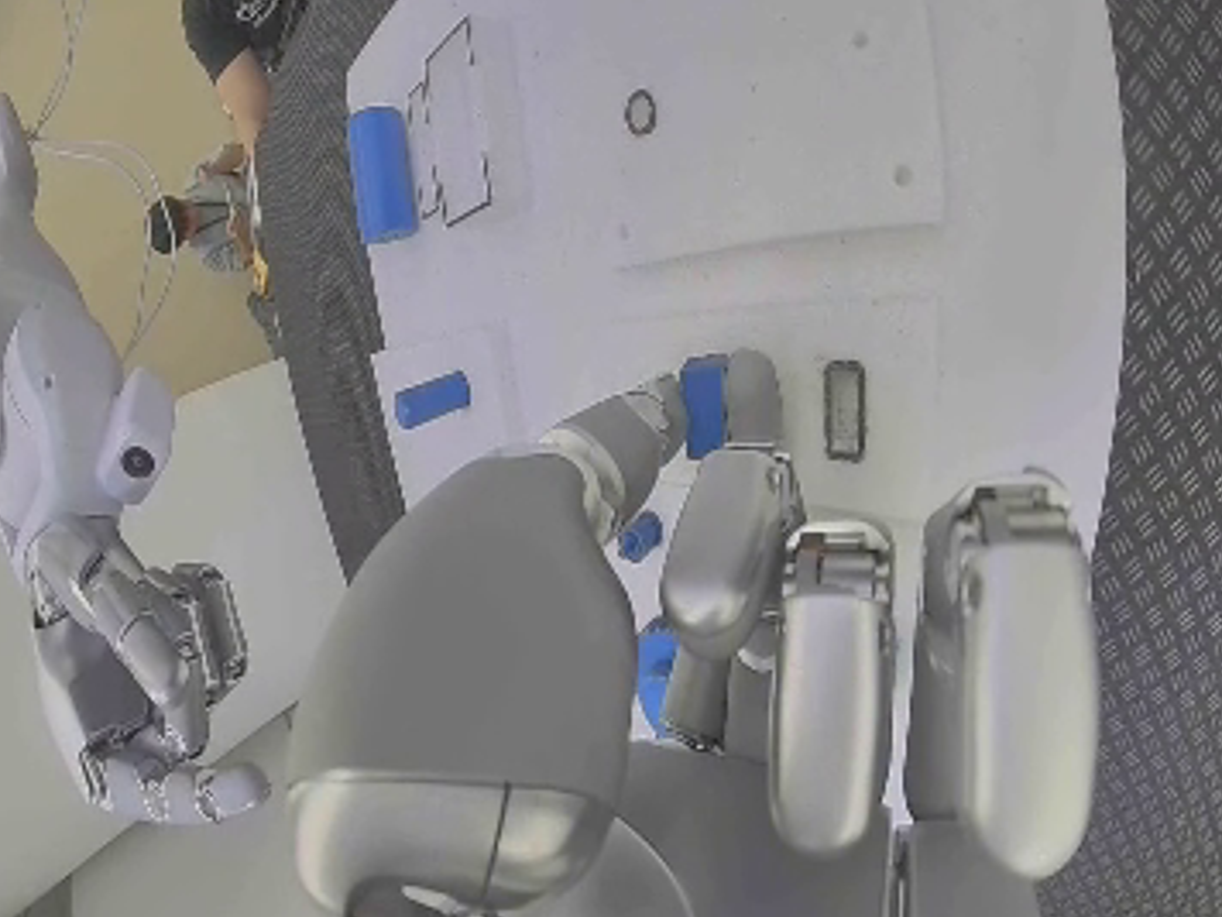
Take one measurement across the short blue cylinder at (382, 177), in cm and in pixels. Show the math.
Physical size ≈ 6.0 cm
Edge pixels: (374, 107), (389, 237)
Size in pixels = sqrt((389 - 374)^2 + (237 - 107)^2) = 131 px
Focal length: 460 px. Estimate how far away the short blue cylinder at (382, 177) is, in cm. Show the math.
Distance = focal length * physical size / size in pixels = 460 * 6.0 / 131 = 21.1 cm
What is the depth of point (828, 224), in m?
0.110
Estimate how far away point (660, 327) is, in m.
0.152
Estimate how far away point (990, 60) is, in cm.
7.5
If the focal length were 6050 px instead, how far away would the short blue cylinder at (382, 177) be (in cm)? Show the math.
Distance = focal length * physical size / size in pixels = 6050 * 6.0 / 131 = 277.1 cm
